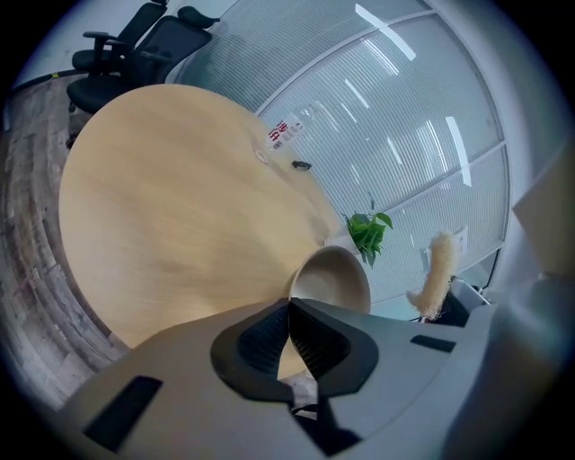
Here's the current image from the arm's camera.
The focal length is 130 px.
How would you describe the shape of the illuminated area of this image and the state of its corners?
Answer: The scene appears within a roughly circular fisheye view, and the corners are darkened to black.
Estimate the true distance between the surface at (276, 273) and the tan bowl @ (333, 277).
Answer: roughly 110 millimetres
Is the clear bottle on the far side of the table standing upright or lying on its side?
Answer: Lying on its side
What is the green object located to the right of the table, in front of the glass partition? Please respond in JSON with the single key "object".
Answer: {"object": "plant"}
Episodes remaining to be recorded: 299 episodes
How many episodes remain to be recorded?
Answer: 299 episodes
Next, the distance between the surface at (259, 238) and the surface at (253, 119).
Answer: roughly 634 millimetres
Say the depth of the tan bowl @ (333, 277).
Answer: roughly 157 millimetres
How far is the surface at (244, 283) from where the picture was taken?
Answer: roughly 181 millimetres
